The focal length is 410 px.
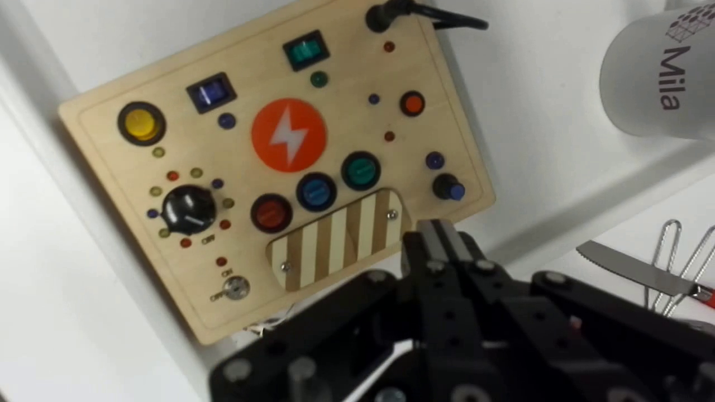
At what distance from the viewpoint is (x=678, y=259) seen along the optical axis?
12.43 inches

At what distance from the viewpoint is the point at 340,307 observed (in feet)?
0.347

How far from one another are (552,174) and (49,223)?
317 mm

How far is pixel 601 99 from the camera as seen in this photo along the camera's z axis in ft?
0.905

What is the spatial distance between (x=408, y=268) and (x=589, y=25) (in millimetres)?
228

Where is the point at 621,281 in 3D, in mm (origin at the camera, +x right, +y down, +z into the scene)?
(199, 60, 310)

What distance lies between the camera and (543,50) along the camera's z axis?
0.265 meters

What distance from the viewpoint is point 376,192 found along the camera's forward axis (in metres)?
0.228

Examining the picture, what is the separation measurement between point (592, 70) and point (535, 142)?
2.36 inches

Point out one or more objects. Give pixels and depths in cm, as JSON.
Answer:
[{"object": "metal utensil", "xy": [648, 268], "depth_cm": 31.1}, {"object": "white cup", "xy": [667, 72], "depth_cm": 22.3}]

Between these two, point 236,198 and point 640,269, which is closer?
point 236,198

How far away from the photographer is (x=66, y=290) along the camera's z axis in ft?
0.812

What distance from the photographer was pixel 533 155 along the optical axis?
0.277 metres

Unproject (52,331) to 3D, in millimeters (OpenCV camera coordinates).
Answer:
(-186, 80, 251)

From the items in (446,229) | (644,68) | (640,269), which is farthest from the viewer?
(640,269)

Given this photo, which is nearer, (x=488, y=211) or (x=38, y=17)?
(x=38, y=17)

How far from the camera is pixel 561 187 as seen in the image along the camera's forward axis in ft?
0.933

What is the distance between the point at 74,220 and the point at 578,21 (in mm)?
334
